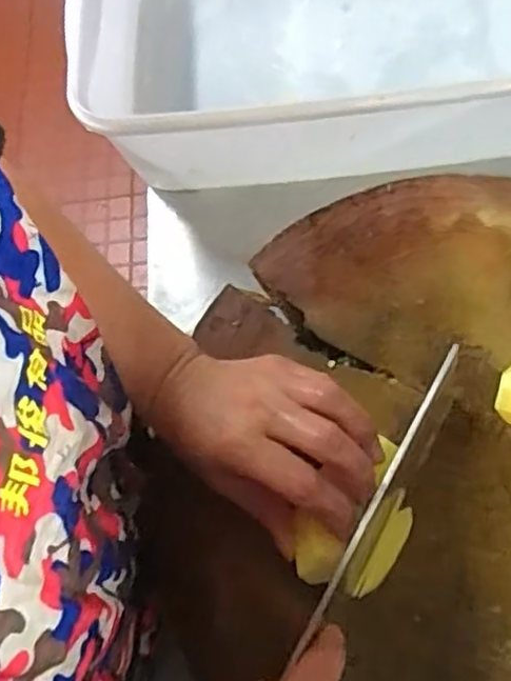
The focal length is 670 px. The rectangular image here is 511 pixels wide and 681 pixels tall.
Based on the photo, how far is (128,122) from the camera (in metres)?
0.486

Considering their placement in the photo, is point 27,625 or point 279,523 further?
point 279,523

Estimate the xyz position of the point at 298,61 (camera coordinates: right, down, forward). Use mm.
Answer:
(43, -277, 621)

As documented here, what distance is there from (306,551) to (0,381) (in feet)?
0.687

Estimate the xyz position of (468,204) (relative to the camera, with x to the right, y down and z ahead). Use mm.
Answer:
(156, -101, 470)

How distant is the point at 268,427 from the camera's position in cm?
36.7

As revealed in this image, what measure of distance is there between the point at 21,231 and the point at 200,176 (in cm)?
32.2

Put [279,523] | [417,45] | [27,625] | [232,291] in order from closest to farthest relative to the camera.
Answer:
[27,625] → [279,523] → [232,291] → [417,45]

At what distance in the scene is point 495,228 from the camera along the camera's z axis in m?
0.457

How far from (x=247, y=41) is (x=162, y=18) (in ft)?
0.337

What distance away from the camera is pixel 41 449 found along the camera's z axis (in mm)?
258

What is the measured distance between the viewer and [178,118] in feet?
1.581

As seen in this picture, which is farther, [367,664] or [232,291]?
[232,291]

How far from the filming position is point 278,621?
0.407 m

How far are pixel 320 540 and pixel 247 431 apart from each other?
71 millimetres

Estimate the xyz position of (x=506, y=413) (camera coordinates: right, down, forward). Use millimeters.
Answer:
(150, 41, 402)

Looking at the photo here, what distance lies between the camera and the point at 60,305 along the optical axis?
311 millimetres

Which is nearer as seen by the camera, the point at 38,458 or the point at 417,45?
the point at 38,458

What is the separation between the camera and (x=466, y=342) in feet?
1.440

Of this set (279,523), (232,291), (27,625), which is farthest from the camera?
(232,291)

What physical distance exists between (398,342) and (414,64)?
32.8cm

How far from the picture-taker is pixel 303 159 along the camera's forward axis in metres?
0.545

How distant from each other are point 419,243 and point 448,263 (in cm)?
2.4
